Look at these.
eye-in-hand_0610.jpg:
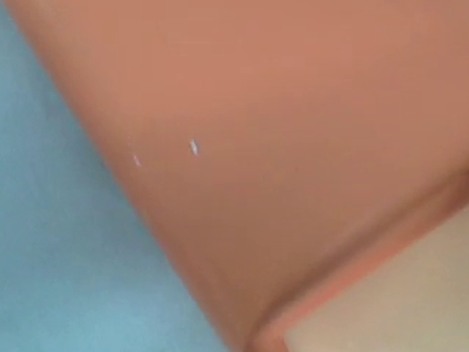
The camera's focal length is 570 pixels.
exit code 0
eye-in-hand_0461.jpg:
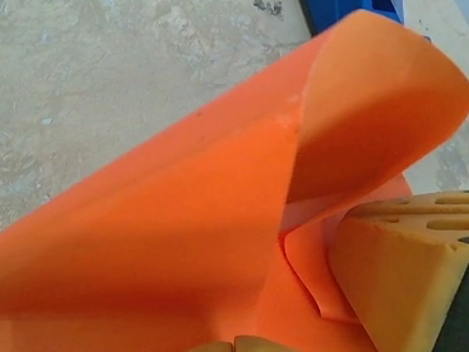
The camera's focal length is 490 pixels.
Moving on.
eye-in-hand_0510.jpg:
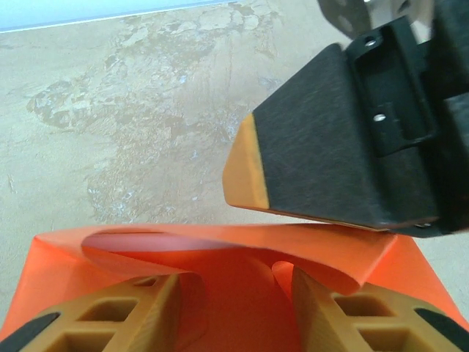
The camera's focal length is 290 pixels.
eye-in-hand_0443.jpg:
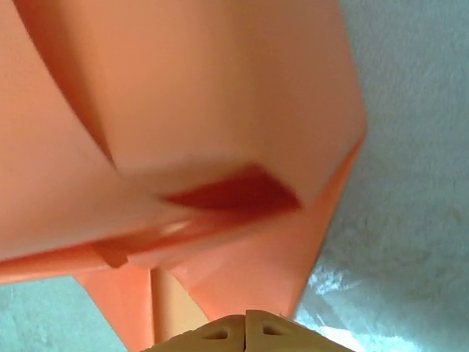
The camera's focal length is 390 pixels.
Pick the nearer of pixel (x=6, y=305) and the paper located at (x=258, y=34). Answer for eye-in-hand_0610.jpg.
Looks like the paper located at (x=258, y=34).
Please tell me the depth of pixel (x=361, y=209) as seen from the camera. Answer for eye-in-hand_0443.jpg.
10.4 cm.
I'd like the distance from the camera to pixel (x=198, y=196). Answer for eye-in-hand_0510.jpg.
I'd estimate 28.1 cm.
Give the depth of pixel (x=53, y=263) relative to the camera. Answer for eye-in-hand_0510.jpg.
That's 9.0 cm.
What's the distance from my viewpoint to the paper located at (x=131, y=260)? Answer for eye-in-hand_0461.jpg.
The depth is 7.2 cm.
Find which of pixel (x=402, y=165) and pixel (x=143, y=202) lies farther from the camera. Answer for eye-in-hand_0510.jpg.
Pixel (x=143, y=202) is deeper.
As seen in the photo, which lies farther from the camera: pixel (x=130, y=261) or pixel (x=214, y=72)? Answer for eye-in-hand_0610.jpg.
Pixel (x=130, y=261), I'd say.
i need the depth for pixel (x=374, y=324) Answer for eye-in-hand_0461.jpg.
Around 11.4 cm.
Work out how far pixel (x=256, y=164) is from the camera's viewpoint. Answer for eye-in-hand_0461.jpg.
6.3 cm or so.
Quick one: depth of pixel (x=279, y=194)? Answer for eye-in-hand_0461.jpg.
About 6.7 cm.
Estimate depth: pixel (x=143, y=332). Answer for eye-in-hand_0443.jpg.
14.5 cm from the camera.
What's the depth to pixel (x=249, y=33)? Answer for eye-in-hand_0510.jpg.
43.3 cm.
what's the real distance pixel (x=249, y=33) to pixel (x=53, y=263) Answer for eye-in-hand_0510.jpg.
I get 42.7 cm.
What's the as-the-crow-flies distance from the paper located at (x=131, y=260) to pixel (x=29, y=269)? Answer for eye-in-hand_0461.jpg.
Close to 1.5 cm.
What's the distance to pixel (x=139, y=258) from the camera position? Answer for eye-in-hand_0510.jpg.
Looks like 8.7 cm.
